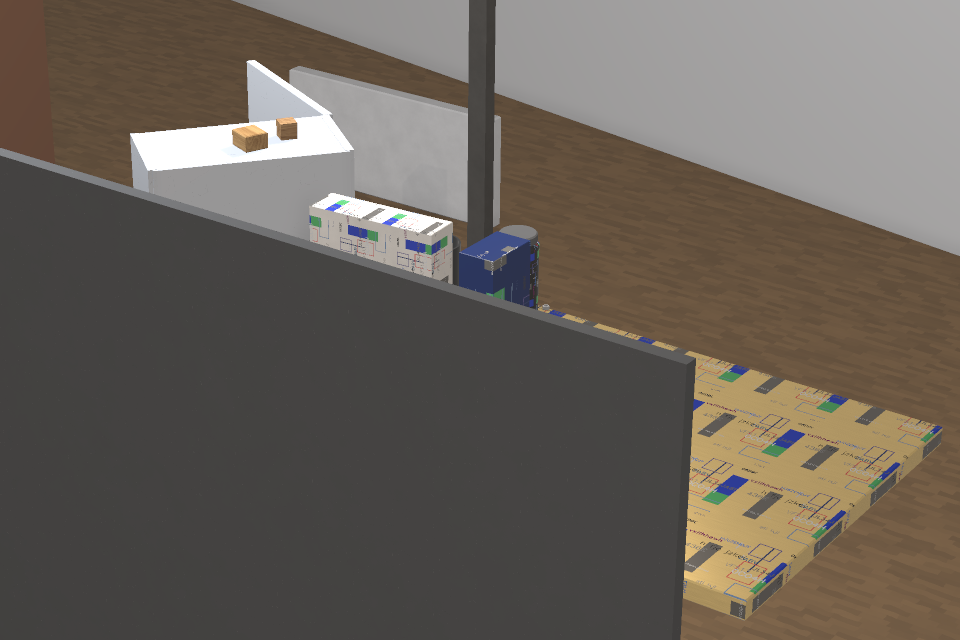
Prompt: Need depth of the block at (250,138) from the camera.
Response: 10.7 ft

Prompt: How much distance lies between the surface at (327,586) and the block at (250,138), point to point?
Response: 2.4 ft

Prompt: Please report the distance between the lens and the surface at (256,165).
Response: 10.6 ft

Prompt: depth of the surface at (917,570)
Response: 15.0 ft

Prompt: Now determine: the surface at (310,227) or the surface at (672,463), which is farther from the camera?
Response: the surface at (310,227)

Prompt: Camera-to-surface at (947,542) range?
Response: 15.4 ft

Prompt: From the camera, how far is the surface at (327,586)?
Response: 9.5 ft

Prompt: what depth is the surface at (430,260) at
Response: 10.1 ft

